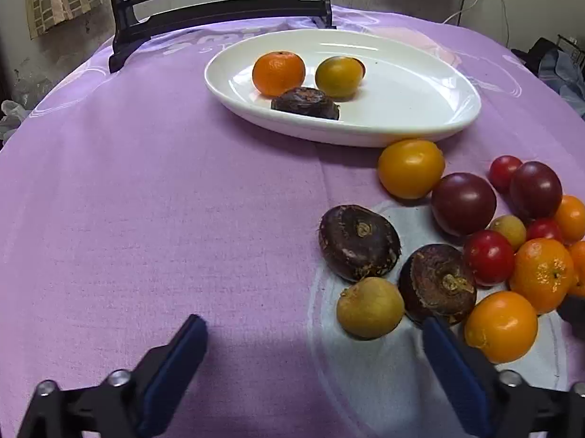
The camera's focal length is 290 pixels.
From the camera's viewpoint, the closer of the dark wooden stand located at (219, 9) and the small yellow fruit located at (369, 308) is the small yellow fruit.
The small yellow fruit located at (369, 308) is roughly 0.029 meters across.
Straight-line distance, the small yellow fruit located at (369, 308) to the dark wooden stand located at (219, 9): 0.501 meters.
